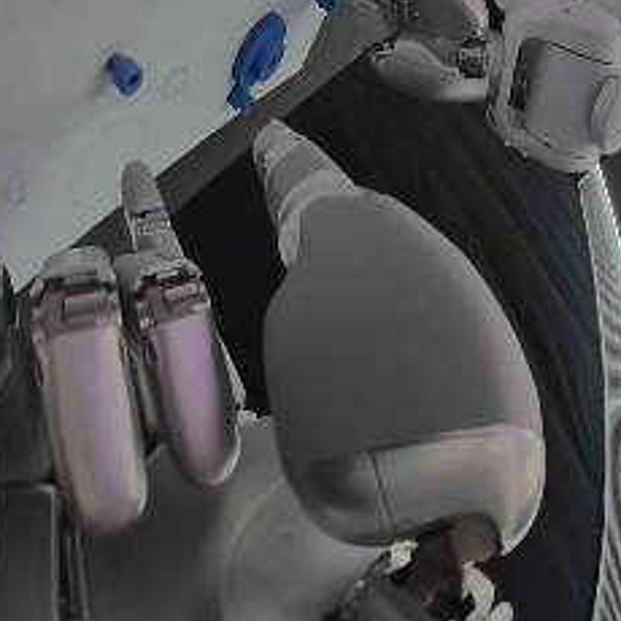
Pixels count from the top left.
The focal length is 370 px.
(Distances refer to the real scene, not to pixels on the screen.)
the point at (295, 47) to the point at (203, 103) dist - 152 millimetres
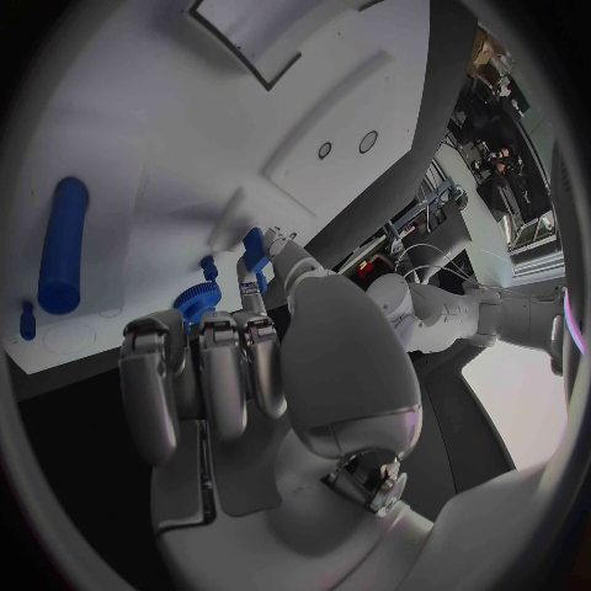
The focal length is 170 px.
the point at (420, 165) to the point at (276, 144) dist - 353 millimetres
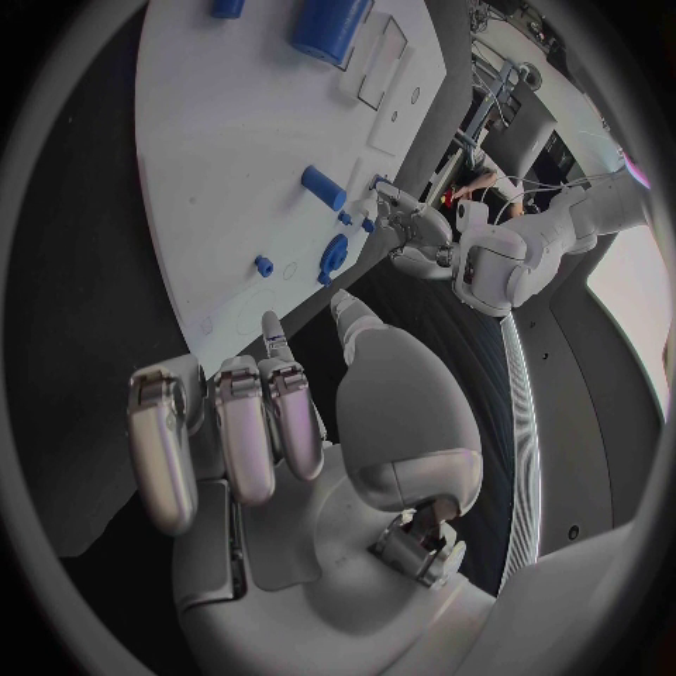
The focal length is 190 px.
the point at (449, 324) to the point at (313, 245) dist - 1337 millimetres
